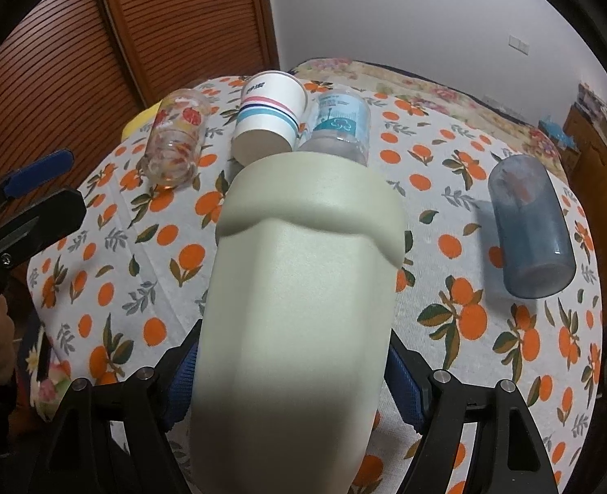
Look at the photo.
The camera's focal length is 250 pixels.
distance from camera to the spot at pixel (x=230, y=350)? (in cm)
Roughly 6.9 centimeters from the viewpoint.

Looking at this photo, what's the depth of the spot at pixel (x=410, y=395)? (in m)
Its depth is about 0.068 meters.

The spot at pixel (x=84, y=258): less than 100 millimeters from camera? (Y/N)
N

